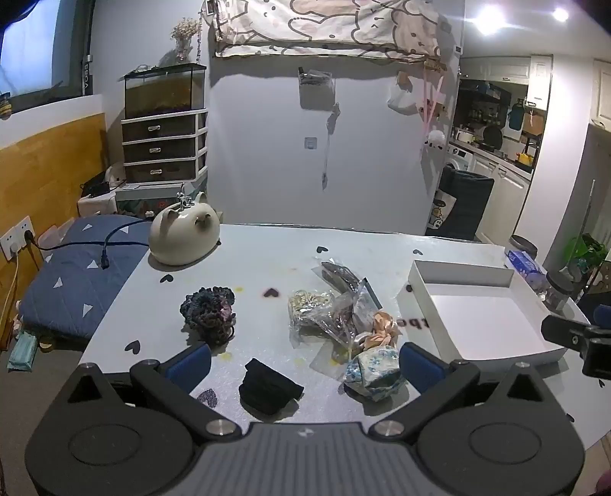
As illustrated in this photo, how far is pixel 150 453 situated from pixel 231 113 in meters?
1.33

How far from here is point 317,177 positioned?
4.245ft

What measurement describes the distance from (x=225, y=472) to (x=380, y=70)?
4.531ft

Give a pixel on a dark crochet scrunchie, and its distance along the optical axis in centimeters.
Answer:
[210, 309], 41.7 centimeters

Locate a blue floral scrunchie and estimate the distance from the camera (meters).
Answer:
[372, 372], 0.346 meters

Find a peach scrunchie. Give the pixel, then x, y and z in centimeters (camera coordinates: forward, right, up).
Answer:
(382, 328), at (44.2, 12.5, -8.1)

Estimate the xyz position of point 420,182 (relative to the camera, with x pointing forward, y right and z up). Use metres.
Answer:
(1.308, 0.592, 0.491)

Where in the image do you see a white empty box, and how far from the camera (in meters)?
(481,317), 0.516 meters

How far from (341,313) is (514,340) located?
0.39 meters

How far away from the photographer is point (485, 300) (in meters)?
0.57

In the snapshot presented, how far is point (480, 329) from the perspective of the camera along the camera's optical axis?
48.6 cm

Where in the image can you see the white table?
[267, 252]

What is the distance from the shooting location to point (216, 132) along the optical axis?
1.13 meters

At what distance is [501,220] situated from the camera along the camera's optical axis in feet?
6.67

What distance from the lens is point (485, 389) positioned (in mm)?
77

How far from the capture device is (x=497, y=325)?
0.50 metres

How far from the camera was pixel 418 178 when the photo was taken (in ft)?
4.26

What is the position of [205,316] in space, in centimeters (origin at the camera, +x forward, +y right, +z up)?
(39.8, -14.6, -5.6)

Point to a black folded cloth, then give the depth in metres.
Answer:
(269, 385), 0.337 metres

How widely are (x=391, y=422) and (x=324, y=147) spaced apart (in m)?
1.31

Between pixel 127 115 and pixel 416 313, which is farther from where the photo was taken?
pixel 127 115

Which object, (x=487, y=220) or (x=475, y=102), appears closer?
(x=487, y=220)

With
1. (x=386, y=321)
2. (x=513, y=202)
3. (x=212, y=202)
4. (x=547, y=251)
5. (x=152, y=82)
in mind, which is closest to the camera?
(x=386, y=321)
